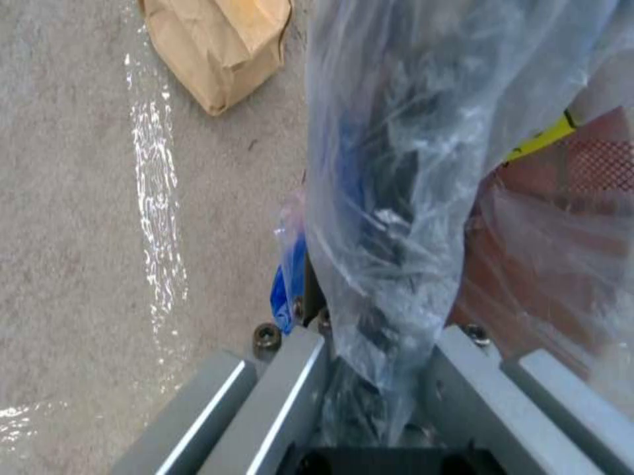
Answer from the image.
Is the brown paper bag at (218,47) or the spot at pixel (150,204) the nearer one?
the brown paper bag at (218,47)

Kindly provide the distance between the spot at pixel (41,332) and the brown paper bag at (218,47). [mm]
290 millimeters

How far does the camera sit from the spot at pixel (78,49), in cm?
33.3 centimeters

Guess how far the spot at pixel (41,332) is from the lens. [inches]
13.3 inches

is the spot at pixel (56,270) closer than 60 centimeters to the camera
yes

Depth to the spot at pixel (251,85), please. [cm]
34.9 centimeters

